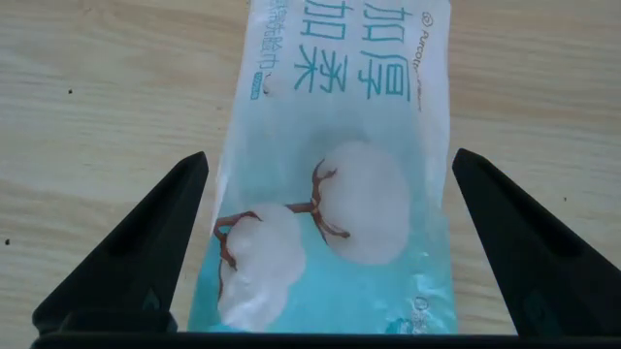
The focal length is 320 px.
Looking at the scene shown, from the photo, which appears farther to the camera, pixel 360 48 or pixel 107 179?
pixel 107 179

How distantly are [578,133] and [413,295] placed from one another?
0.569 feet

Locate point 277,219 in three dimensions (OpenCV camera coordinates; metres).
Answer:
(-0.013, 0.018, 0.125)

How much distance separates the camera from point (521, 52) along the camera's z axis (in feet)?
0.725

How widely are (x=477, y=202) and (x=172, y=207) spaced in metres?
0.096

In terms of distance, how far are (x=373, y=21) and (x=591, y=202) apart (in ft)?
0.562

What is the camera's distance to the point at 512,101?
0.212 m

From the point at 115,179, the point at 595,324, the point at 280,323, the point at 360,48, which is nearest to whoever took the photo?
the point at 595,324

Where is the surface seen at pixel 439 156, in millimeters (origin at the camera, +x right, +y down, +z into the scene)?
(57, -8, 141)

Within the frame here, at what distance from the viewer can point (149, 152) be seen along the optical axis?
0.207m

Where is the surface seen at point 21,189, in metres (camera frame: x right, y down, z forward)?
(-0.185, 0.009, 0.203)

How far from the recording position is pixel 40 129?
21.4 centimetres

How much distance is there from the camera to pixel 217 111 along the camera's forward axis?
0.214 meters

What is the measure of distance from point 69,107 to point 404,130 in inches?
8.85

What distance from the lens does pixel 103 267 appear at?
0.071 metres

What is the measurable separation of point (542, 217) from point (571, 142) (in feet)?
0.532

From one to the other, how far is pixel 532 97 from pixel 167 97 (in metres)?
0.247

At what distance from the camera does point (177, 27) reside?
0.769ft

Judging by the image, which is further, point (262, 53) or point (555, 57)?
point (555, 57)

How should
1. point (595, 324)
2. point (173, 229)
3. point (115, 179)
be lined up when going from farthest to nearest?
point (115, 179) → point (173, 229) → point (595, 324)

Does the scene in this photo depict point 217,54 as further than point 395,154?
Yes

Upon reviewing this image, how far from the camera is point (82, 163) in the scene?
0.207m

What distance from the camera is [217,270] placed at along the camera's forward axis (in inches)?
5.03
